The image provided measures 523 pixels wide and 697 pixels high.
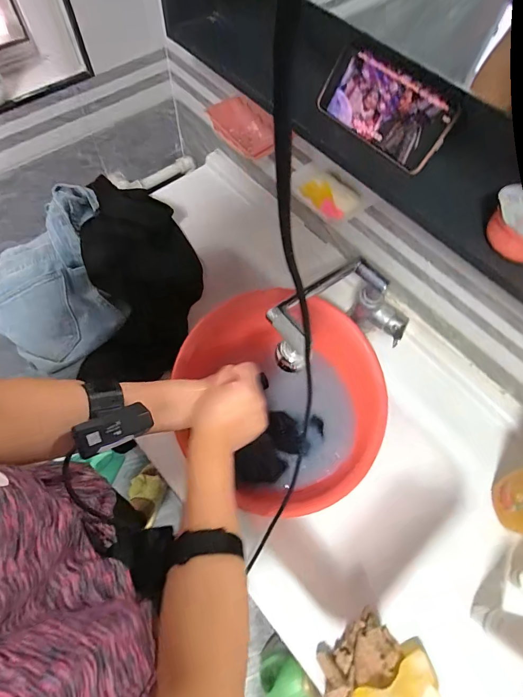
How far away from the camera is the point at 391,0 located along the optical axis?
1240mm

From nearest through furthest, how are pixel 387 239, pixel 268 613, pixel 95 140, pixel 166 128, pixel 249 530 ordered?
pixel 268 613, pixel 249 530, pixel 387 239, pixel 95 140, pixel 166 128

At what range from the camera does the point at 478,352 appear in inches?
23.40

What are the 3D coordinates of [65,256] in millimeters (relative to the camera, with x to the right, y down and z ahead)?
(-326, -154, 605)

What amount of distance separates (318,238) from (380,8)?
1.11 m

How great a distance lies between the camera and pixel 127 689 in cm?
23.4

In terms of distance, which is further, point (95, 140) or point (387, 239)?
point (95, 140)

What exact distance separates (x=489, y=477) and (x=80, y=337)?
0.69 metres

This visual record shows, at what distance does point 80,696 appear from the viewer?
0.668 ft

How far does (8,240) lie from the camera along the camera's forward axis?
789 mm

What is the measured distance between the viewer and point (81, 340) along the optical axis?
0.61 meters

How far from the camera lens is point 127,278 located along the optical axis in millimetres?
641

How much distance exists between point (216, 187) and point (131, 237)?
0.29 m

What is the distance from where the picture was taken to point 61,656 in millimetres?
213

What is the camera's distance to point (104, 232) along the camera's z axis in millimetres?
629

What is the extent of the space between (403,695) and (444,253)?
58.1cm

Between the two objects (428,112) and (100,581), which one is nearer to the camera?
(100,581)

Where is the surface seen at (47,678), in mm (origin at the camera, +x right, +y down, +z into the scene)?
(-115, 178, 196)

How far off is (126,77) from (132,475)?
1177 mm

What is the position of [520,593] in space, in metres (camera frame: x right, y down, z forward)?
(0.339, 0.321, 0.477)

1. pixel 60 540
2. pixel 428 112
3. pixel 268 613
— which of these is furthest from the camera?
pixel 268 613

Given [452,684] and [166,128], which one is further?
[166,128]

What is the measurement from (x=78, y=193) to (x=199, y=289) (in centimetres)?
27.5
